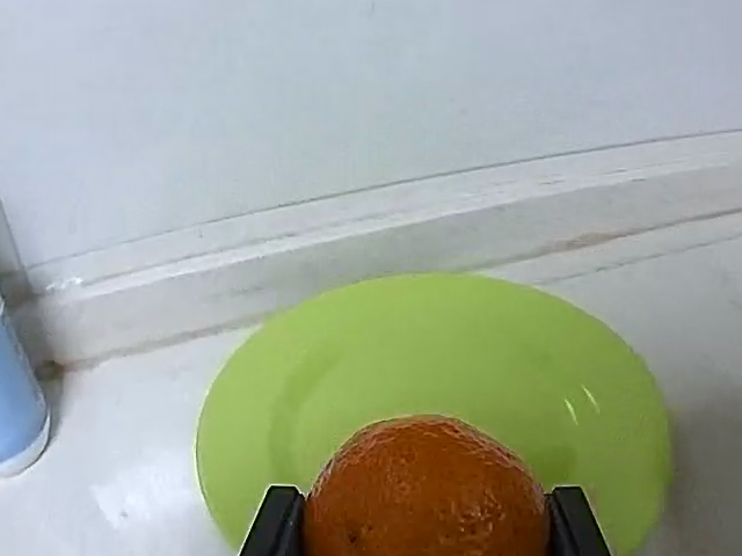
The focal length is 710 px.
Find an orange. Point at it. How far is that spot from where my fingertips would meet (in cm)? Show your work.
Where the fingertips would meet: at (421, 509), depth ~ 13.1 cm
Orange: at (427, 541), depth ~ 9.7 cm
Forward = object depth - fingertip depth = 9.7 - 13.1 = -3.4 cm
Right of the fingertips ~ 0.1 cm
Down from the fingertips ~ -0.4 cm
Total distance = sqrt(forward**2 + right**2 + down**2) = sqrt((-3.4)**2 + 0.1**2 + (-0.4)**2) = 3.4 cm
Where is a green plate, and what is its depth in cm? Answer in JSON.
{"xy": [433, 349], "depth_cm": 38.2}
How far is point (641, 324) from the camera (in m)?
0.409
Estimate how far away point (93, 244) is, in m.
0.363
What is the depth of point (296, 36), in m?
0.339
